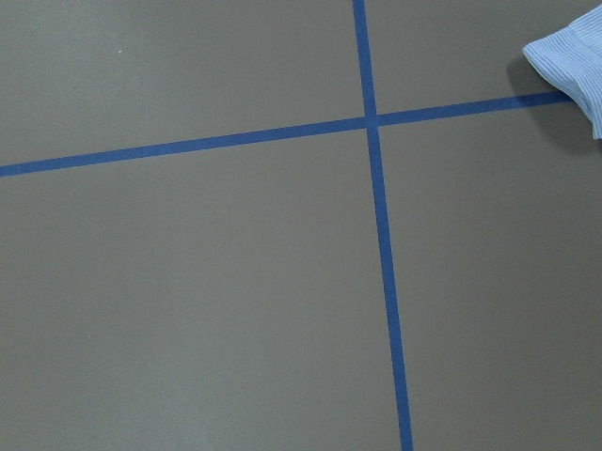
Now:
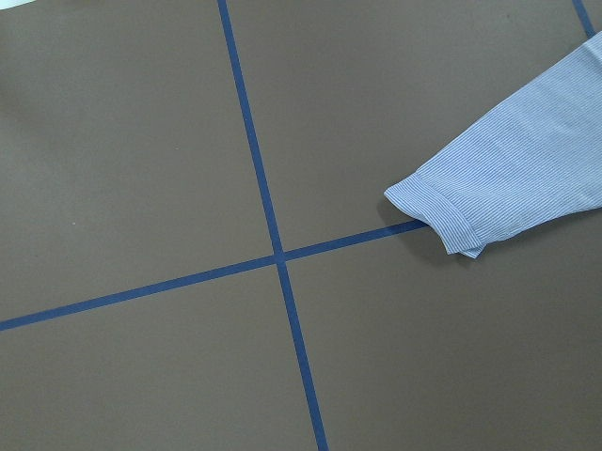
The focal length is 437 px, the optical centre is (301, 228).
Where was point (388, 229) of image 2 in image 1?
[518, 100]
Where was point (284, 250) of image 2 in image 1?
[378, 113]
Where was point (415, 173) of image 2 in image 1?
[567, 27]
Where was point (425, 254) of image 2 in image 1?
[560, 136]
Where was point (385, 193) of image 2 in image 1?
[524, 49]
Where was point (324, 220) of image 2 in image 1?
[434, 78]
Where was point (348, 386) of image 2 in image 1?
[436, 283]
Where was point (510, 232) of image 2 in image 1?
out of view
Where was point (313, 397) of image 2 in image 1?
[392, 290]
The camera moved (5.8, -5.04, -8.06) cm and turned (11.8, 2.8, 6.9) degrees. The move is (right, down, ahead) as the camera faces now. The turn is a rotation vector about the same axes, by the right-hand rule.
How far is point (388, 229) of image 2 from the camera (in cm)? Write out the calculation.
In image 1: (518, 100)
Lens distortion: small
Without the rotation = (518, 100) rotated by (-11.8, -2.8, -6.9) degrees = (473, 173)
Shift in x = 473 - 388 = 85 px
Pixels from centre = 473 - 301 = 172 px
Depth = (focal length × move right - pixels from centre × move ahead) / shift = (437 × 5.8 - 172 × (-8.06)) / 85 = (2534.6 - (-1386.32)) / 85 = 3920.92 / 85 = 46.1 cm
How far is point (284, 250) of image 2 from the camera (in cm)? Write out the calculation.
In image 1: (378, 113)
Lens distortion: small
Without the rotation = (378, 113) rotated by (-11.8, -2.8, -6.9) degrees = (345, 199)
Shift in x = 345 - 284 = 61 px
Pixels from centre = 345 - 301 = 44 px
Depth = (focal length × move right - pixels from centre × move ahead) / shift = (437 × 5.8 - 44 × (-8.06)) / 61 = (2534.6 - (-354.64)) / 61 = 2889.24 / 61 = 47.4 cm
